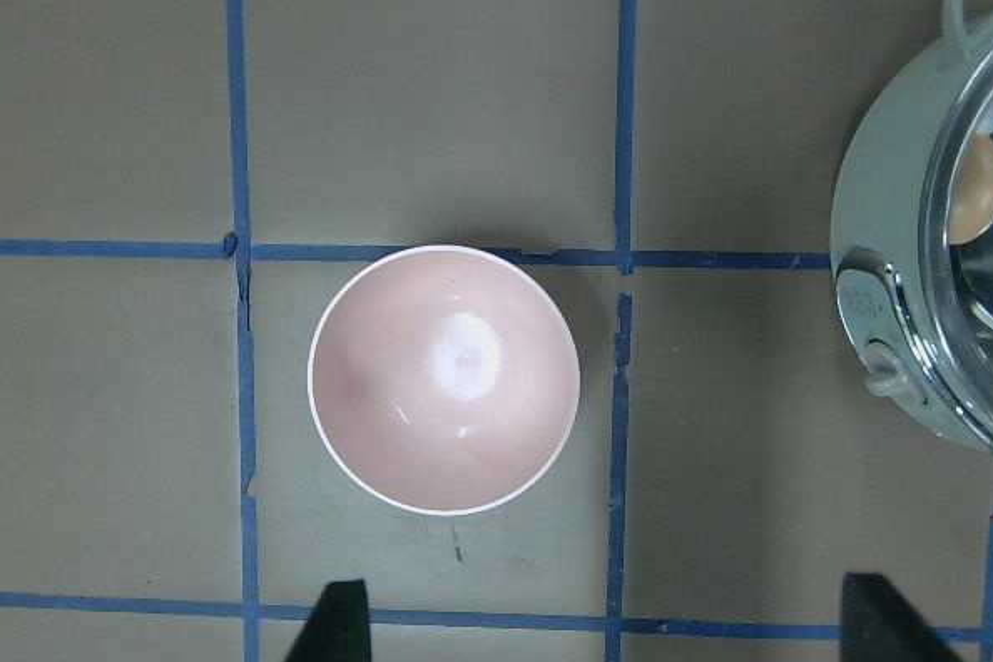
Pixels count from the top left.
the egg at column 978, row 193 vertical offset from gripper line, tool frame:
up: 9.7 cm
the pot at column 953, row 316 vertical offset from gripper line, tool frame:
up: 3.9 cm
the pot at column 953, row 316 lateral offset relative to the gripper:
right: 17.6 cm
lateral correction for the egg at column 978, row 193:
right: 20.9 cm
forward reach from the fingertips to the pot at column 953, row 316:
19.6 cm
